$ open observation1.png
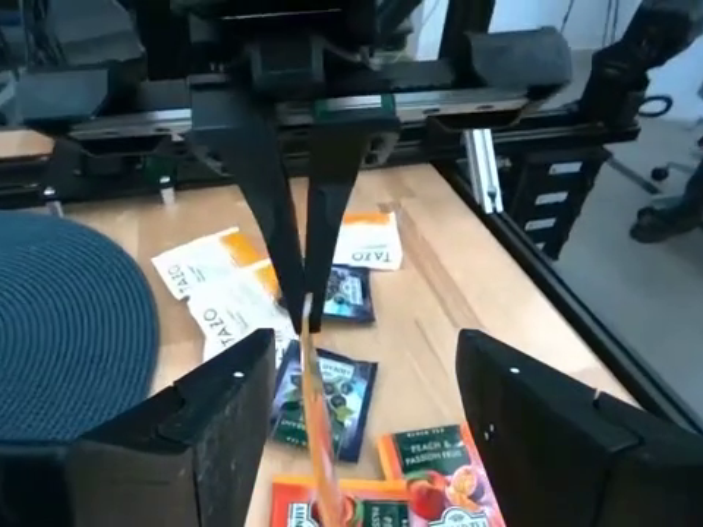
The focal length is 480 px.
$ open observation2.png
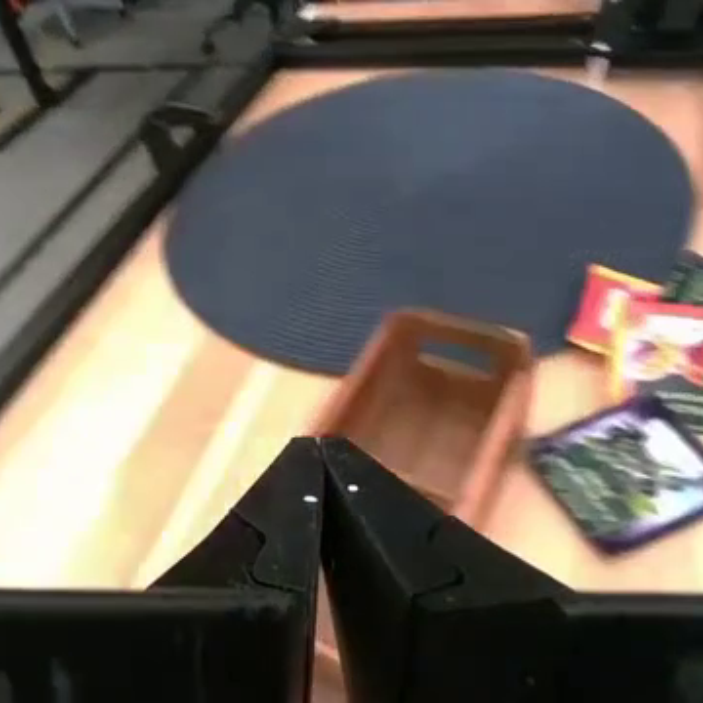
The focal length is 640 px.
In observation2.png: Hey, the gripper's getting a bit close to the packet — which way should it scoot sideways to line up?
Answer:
Right.
